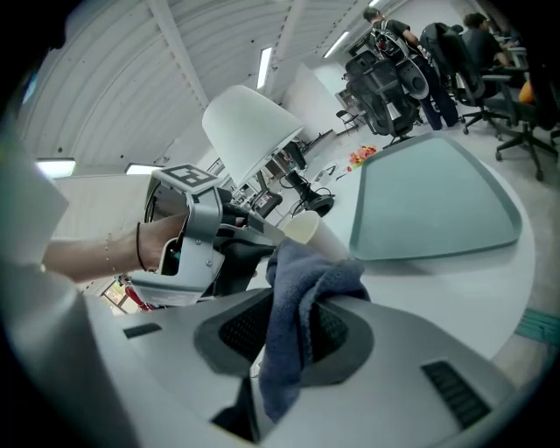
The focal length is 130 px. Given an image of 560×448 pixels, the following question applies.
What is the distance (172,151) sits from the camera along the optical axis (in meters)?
2.326

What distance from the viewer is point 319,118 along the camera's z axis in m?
3.925

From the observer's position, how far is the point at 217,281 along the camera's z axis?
0.129 m

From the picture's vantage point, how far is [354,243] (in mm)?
200

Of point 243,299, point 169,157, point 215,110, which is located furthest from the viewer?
point 169,157

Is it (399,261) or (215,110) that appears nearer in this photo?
(399,261)

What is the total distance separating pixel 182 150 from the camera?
8.456 feet

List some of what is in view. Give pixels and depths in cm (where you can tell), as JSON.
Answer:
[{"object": "dark blue cloth", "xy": [301, 281], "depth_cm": 8.5}, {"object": "teal tray", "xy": [428, 202]}]

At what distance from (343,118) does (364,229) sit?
491.2 cm

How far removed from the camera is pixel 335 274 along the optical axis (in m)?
0.085

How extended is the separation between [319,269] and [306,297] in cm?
2.1

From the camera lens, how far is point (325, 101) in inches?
129.21

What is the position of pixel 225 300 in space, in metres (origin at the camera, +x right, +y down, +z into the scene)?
(-0.037, 0.049, 0.073)

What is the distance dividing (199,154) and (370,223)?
4.661m

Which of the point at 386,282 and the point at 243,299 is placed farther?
the point at 386,282

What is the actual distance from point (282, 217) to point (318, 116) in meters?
4.147

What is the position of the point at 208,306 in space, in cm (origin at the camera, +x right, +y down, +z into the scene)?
(-4.3, 4.8, 6.2)

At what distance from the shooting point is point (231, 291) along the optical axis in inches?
5.38
